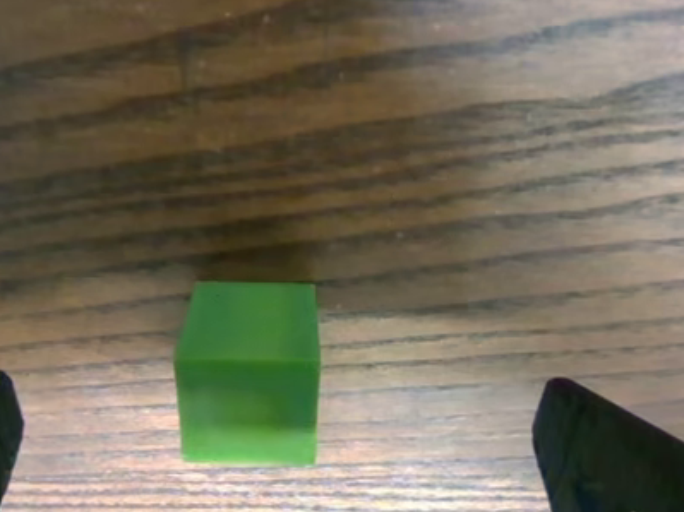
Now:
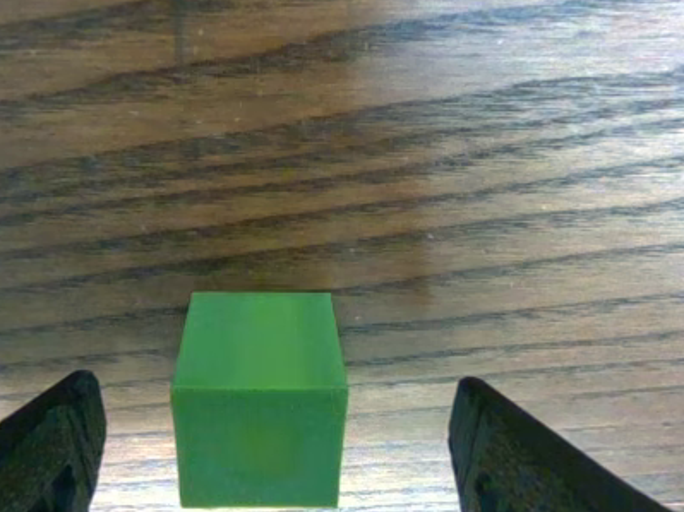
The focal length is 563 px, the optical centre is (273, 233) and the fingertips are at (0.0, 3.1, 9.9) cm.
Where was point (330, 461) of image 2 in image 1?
[305, 422]
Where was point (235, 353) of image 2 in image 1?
[230, 333]
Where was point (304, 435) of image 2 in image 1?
[284, 403]
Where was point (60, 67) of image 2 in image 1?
[88, 93]
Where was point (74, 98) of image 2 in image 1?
[99, 118]
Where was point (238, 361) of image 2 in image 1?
[230, 338]
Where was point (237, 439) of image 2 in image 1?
[228, 402]
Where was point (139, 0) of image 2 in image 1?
[152, 39]
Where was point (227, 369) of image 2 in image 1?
[220, 343]
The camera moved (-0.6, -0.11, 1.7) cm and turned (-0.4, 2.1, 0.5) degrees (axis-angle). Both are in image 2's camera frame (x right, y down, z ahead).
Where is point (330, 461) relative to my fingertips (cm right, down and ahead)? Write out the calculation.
Same point in image 1: (305, 422)
Lens distortion: small
Without the rotation = (305, 422) rotated by (0.4, -2.1, -0.5) degrees = (286, 417)
Parallax in x = 286 - 330 = -44 px
Pixels from centre = 286 - 273 = 13 px
Depth = (focal length × move right - pixels from centre × move ahead) / parallax = (563 × (-0.6) - 13 × 1.7) / (-44) = (-337.8 - 22.1) / (-44) = -359.9 / (-44) = 8.2 cm
Right of the camera = (x - centre x) × depth / focal length = (330 - 273) × 8.2 / 563 = 0.8 cm
Down from the camera = (y - centre y) × depth / focal length = (461 - 233) × 8.2 / 563 = 3.3 cm
From the fingertips = (right, down, depth) - fingertips = (0.8, 3.3, 8.2) - (0.0, 3.1, 9.9) = (0.8, 0.2, -1.7) cm
Between the fingers? yes
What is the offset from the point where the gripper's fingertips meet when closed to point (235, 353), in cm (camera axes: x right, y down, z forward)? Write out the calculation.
Same point in image 1: (230, 333)
Lens distortion: small
Without the rotation = (230, 333) rotated by (0.4, -2.1, -0.5) degrees = (210, 330)
Parallax in x = 210 - 235 = -25 px
Pixels from centre = 210 - 273 = -63 px
Depth = (focal length × move right - pixels from centre × move ahead) / parallax = (563 × (-0.6) - (-63) × 1.7) / (-25) = (-337.8 - (-107.1)) / (-25) = -230.7 / (-25) = 9.2 cm
Right of the camera = (x - centre x) × depth / focal length = (235 - 273) × 9.2 / 563 = -0.6 cm
Down from the camera = (y - centre y) × depth / focal length = (353 - 233) × 9.2 / 563 = 2.0 cm
From the fingertips = (right, down, depth) - fingertips = (-0.6, 2.0, 9.2) - (0.0, 3.1, 9.9) = (-0.6, -1.1, -0.7) cm
Between the fingers? maybe
